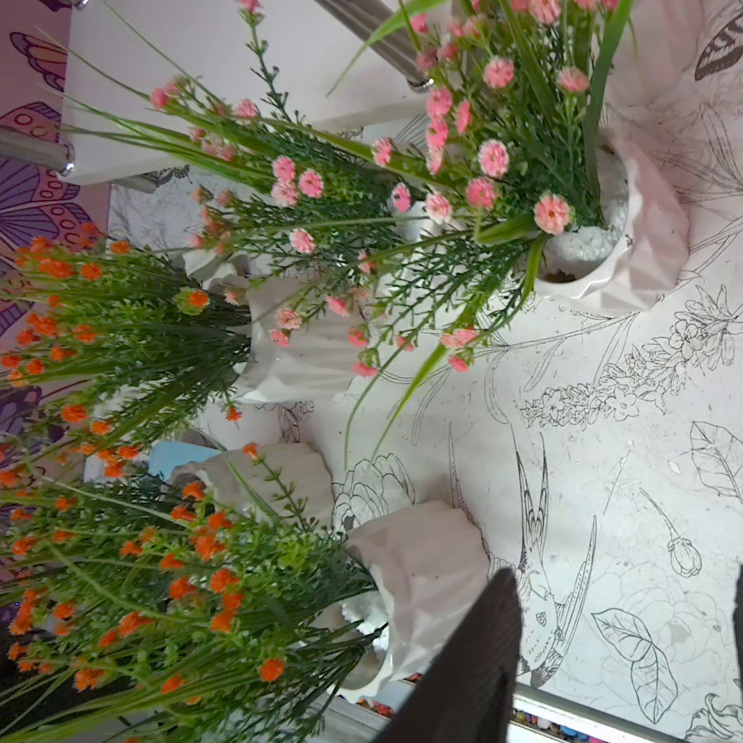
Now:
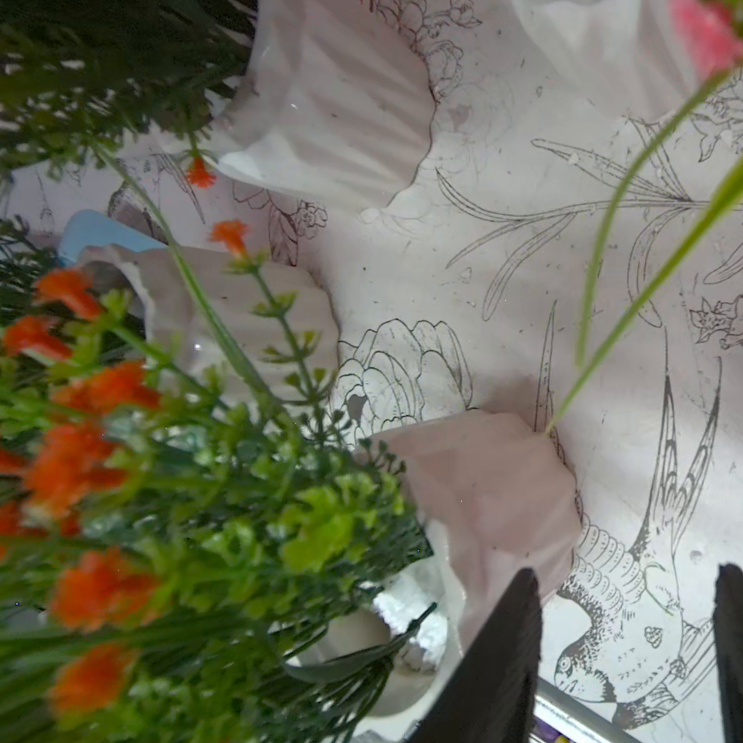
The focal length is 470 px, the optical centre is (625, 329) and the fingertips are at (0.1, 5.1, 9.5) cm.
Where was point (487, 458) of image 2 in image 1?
[410, 527]
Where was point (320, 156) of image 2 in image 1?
[298, 378]
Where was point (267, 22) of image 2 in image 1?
[257, 322]
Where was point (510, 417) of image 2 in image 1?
[436, 502]
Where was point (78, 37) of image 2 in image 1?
[172, 373]
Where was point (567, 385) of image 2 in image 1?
[465, 473]
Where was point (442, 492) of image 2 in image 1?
[380, 550]
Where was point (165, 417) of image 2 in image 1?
[235, 530]
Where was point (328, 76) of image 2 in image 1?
[295, 337]
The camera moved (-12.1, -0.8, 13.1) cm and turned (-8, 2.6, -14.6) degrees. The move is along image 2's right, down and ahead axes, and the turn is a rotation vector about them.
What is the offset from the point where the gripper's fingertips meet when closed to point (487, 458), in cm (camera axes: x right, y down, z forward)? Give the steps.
Match in image 1: (410, 527)
Lens distortion: small
Corrected for the turn = (410, 527) rotated by (8, -2.6, 14.6) degrees = (358, 397)
Disparity in x = 358 - 487 = -129 px
Pixels from centre = 358 - 625 = -267 px
Depth = (focal length * move right - pixels from centre * move ahead) / disparity = (470 * (-12.1) - (-267) * 13.1) / (-129) = (-5687 - (-3497.7)) / (-129) = -2189.3 / (-129) = 17.0 cm
Right of the camera: about -5.0 cm
Down from the camera: about 4.4 cm
From the fingertips = (right, down, depth) - fingertips = (-5.0, 4.4, 17.0) - (0.1, 5.1, 9.5) = (-5.1, -0.7, 7.5) cm
If I closed now, would that point be between the fingertips? no
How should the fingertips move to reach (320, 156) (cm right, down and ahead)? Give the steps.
Match in image 1: (298, 378)
Lens distortion: small, but non-square pixels can throw off triangulation
Depth by eye: about 20.4 cm
Right of the camera: about -13.3 cm
Down from the camera: about -7.0 cm
From the fingertips = (right, down, depth) - fingertips = (-13.3, -7.0, 20.4) - (0.1, 5.1, 9.5) = (-13.4, -12.1, 10.9) cm
If I closed now, would that point be between the fingertips? no
